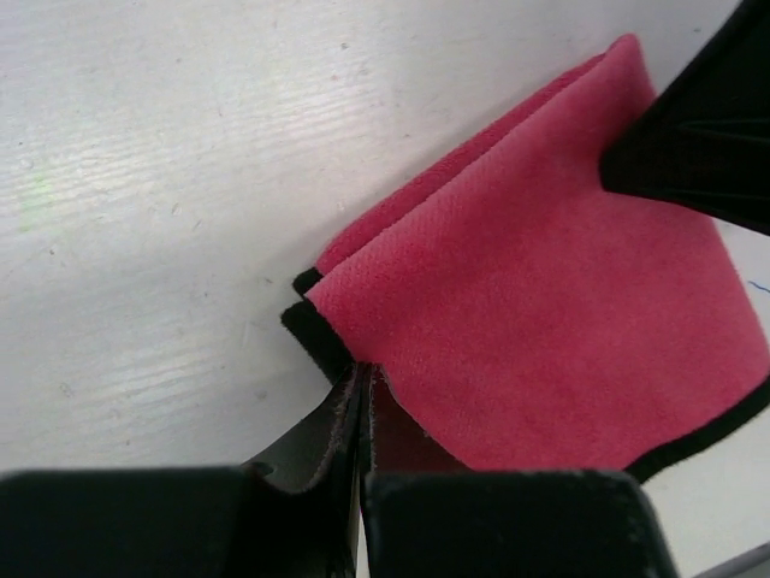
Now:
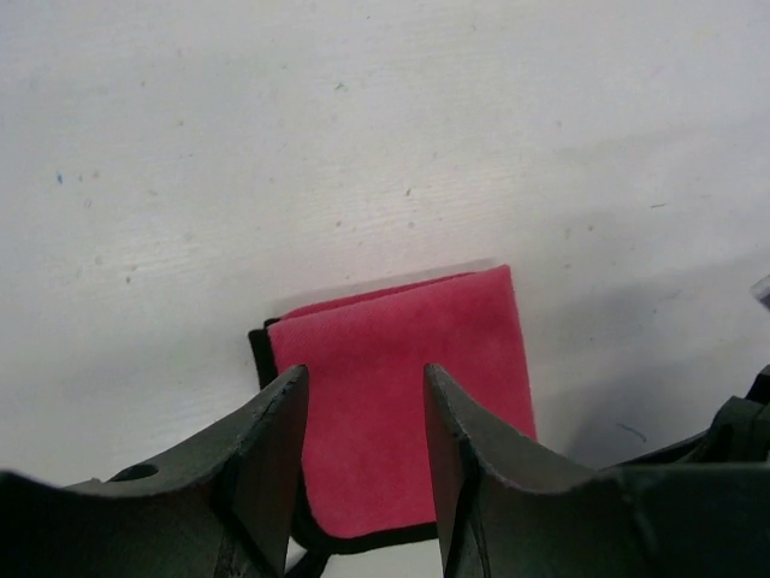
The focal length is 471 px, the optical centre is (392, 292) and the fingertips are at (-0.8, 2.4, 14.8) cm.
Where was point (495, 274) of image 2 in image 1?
[619, 56]
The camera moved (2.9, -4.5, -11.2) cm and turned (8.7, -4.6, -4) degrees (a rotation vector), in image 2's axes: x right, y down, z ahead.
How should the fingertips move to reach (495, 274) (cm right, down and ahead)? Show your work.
Match in image 1: (619, 56)
Lens distortion: small
Corrected for the turn = (619, 56) rotated by (-8.7, 4.6, 4) degrees = (666, 149)
Disparity in x = 666 - 495 = 171 px
Pixels from centre = 666 - 392 = 274 px
Depth = (focal length × move right - pixels from centre × move ahead) / disparity = (471 × 2.9 - 274 × (-11.2)) / 171 = (1365.9 - (-3068.8)) / 171 = 4434.7 / 171 = 25.9 cm
Right of the camera = (x - centre x) × depth / focal length = (495 - 392) × 25.9 / 471 = 5.7 cm
Down from the camera = (y - centre y) × depth / focal length = (274 - 292) × 25.9 / 471 = -1.0 cm
From the fingertips = (right, down, depth) - fingertips = (5.7, -1.0, 25.9) - (-0.8, 2.4, 14.8) = (6.5, -3.4, 11.1) cm
Would the fingertips close on that exact spot? no
